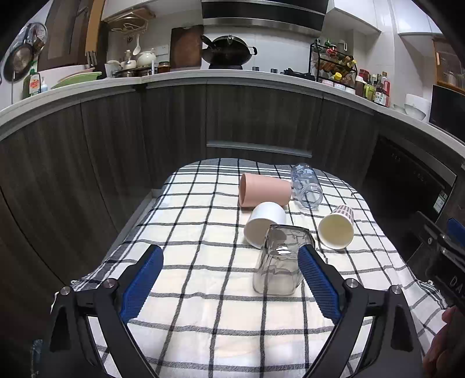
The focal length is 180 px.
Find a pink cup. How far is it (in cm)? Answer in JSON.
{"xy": [257, 189], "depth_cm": 35.6}
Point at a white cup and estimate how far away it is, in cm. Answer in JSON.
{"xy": [267, 214], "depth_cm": 27.4}
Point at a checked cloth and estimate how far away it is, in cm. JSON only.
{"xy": [202, 322], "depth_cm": 18.5}
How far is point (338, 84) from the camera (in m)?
0.87
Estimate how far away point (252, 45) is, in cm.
98.4
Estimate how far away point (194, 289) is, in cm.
22.6
